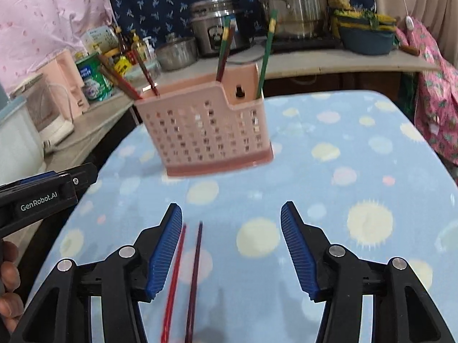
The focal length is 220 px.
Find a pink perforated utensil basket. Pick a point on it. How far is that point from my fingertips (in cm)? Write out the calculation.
Where the fingertips would meet: pixel (233, 214), depth ≈ 12.9 cm
Pink perforated utensil basket: pixel (203, 129), depth ≈ 31.6 cm
Ahead = object depth - fingertip depth = 31.6 - 12.9 = 18.7 cm
Right of the fingertips ≈ -4.2 cm
Down from the fingertips ≈ -7.0 cm
Distance = √(ahead² + right² + down²) = √(18.7² + (-4.2)² + (-7.0)²) = 20.4 cm
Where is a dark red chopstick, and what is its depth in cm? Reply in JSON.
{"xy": [188, 321], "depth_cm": 17.9}
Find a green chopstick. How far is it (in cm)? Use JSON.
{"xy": [275, 12], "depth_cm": 28.3}
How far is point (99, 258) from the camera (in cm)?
26.2
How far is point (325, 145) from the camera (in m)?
0.349
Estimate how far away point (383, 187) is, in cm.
24.9
